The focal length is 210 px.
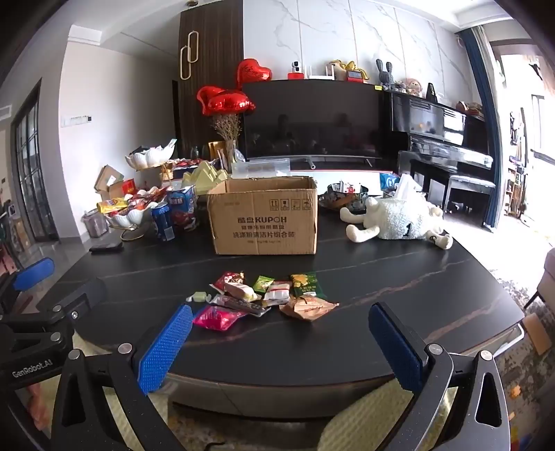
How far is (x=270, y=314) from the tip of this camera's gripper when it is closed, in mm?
226

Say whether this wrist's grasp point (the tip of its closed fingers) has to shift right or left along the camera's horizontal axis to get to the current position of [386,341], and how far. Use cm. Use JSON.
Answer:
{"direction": "right", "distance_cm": 5.0}

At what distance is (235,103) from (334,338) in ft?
5.323

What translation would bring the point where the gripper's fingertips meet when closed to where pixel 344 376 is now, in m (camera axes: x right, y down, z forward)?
(0.082, 0.142, 0.099)

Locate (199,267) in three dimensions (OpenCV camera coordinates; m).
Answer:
(-0.186, 0.065, 0.462)

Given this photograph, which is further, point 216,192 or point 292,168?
point 292,168

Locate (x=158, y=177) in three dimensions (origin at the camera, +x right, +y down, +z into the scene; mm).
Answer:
(-1961, -993, 2926)

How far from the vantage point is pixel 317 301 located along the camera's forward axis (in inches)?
11.76

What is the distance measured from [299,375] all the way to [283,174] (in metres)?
0.616

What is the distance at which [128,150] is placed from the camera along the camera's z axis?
2184 millimetres

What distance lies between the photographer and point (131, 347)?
0.062m

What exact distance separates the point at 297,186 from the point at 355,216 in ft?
0.677

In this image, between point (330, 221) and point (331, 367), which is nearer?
point (331, 367)

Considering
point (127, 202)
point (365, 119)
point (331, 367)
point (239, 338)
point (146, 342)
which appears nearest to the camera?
point (146, 342)

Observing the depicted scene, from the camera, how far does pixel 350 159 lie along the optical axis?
1770mm

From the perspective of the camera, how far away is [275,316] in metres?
0.332

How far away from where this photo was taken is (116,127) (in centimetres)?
185.2

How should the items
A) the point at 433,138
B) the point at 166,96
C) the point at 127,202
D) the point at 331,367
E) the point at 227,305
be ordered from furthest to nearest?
the point at 166,96, the point at 433,138, the point at 127,202, the point at 227,305, the point at 331,367

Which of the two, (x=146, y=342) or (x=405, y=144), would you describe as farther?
(x=405, y=144)

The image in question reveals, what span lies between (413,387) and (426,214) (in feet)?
1.892

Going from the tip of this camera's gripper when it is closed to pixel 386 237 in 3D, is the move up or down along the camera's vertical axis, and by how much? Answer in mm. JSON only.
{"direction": "up", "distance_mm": 40}

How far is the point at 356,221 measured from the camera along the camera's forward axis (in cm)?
61.6

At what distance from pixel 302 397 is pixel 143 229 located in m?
0.734

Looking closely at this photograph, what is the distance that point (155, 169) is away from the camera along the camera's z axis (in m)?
2.823

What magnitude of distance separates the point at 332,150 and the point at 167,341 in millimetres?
1942

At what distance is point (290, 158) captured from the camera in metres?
1.801

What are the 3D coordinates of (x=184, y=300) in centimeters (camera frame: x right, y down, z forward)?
(-18.2, 11.7, 36.5)
